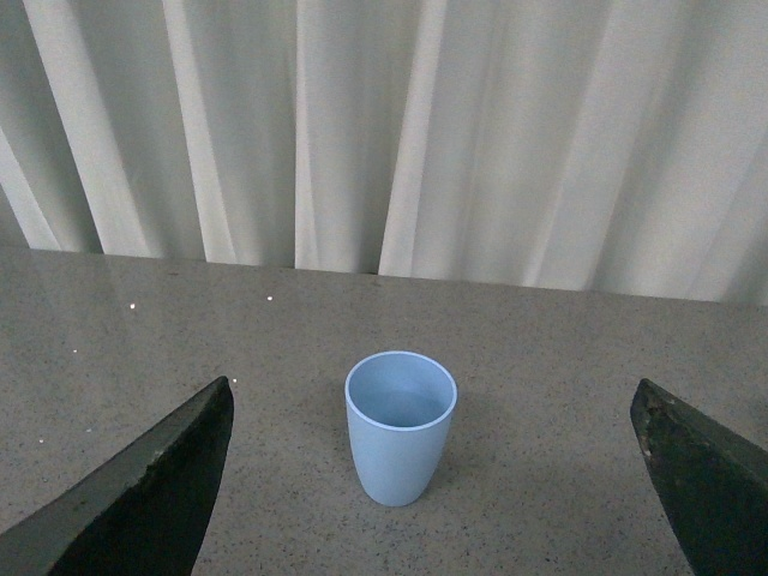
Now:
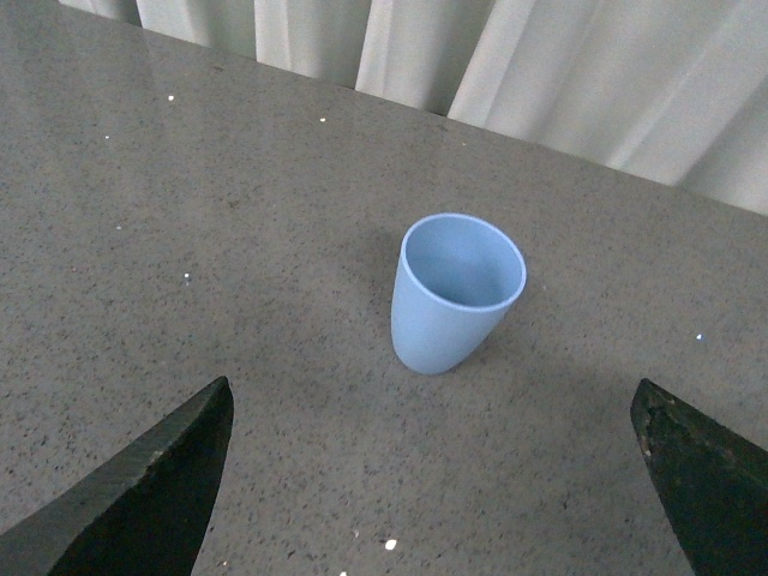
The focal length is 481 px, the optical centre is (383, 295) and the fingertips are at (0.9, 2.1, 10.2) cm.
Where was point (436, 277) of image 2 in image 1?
[383, 410]
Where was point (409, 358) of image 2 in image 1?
[378, 493]
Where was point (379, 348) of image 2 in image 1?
[350, 491]
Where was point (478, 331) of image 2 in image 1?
[430, 448]
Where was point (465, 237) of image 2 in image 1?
[400, 369]
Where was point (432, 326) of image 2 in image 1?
[388, 454]
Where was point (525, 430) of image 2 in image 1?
[503, 540]
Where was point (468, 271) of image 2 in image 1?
[413, 399]
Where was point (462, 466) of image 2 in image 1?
out of view
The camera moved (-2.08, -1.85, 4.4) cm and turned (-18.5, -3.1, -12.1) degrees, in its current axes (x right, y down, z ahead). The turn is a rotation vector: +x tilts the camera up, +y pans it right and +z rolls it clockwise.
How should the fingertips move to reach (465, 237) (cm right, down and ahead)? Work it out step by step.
Match in image 1: (400, 369)
Lens distortion: small
Without the rotation = (400, 369) rotated by (18.5, 3.1, 12.1) degrees = (427, 218)
Disparity in x = 427 - 465 = -38 px
Pixels from centre = 427 - 383 = 44 px
Depth = (focal length * move right - pixels from centre * move ahead) / disparity = (481 * (-2.08) - 44 * 4.4) / (-38) = (-1000.48 - 193.6) / (-38) = -1194.08 / (-38) = 31.4 cm
Right of the camera = (x - centre x) * depth / focal length = (465 - 383) * 31.4 / 481 = 5.4 cm
Down from the camera = (y - centre y) * depth / focal length = (237 - 295) * 31.4 / 481 = -3.8 cm
From the fingertips = (right, down, depth) - fingertips = (5.4, -3.8, 31.4) - (0.9, 2.1, 10.2) = (4.5, -5.9, 21.2) cm
Between the fingers? no
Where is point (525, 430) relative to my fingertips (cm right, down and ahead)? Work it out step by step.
Match in image 1: (503, 540)
Lens distortion: small
Without the rotation = (503, 540) rotated by (18.5, 3.1, 12.1) degrees = (483, 389)
Disparity in x = 483 - 525 = -42 px
Pixels from centre = 483 - 383 = 100 px
Depth = (focal length * move right - pixels from centre * move ahead) / disparity = (481 * (-2.08) - 100 * 4.4) / (-42) = (-1000.48 - 440) / (-42) = -1440.48 / (-42) = 34.3 cm
Right of the camera = (x - centre x) * depth / focal length = (525 - 383) * 34.3 / 481 = 10.1 cm
Down from the camera = (y - centre y) * depth / focal length = (430 - 295) * 34.3 / 481 = 9.6 cm
From the fingertips = (right, down, depth) - fingertips = (10.1, 9.6, 34.3) - (0.9, 2.1, 10.2) = (9.2, 7.5, 24.1) cm
Between the fingers? no
